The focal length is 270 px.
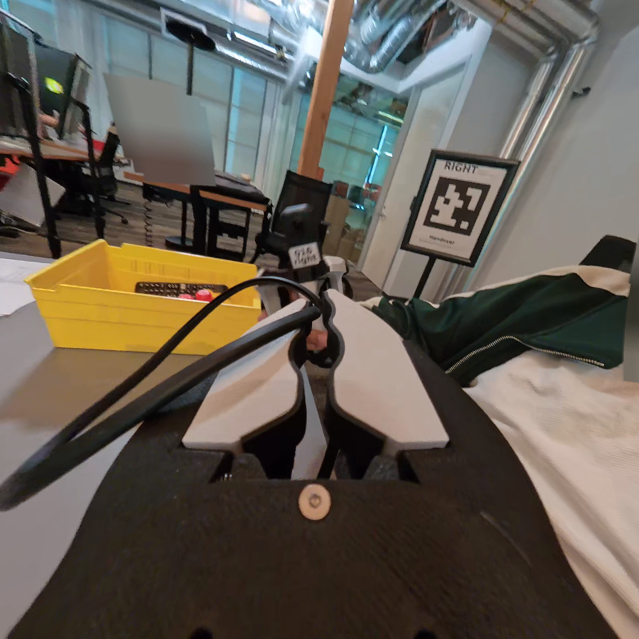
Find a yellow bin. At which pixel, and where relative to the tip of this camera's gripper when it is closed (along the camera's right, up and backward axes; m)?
[104,311], offset (-0.282, 0.001, -0.208)

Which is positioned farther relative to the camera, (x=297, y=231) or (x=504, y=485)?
(x=297, y=231)

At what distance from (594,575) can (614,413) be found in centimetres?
13.5

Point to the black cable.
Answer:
(204, 371)

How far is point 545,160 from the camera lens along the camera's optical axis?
2321mm

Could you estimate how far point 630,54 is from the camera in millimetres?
1870

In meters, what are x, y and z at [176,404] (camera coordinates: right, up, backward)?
(-0.039, -0.023, -0.074)

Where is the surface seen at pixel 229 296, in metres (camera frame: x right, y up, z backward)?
(-0.065, 0.017, -0.193)

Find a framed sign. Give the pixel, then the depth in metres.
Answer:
(456, 204), 0.841 metres

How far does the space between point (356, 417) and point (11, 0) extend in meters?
8.177

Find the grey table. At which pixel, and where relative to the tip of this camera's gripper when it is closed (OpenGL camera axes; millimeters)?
(31, 387), offset (-329, -87, -163)

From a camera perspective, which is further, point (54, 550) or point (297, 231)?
point (297, 231)

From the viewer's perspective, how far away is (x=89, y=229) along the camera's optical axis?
9.656 feet

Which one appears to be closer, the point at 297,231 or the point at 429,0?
the point at 297,231

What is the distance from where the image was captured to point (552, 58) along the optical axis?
217.6cm

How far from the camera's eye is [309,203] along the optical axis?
2426mm

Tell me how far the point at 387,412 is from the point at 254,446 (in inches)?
1.37

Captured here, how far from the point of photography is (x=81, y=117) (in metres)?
1.227

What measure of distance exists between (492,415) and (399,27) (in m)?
3.950

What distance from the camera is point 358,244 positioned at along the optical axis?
467.8 centimetres

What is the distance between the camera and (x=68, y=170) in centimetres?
300.0
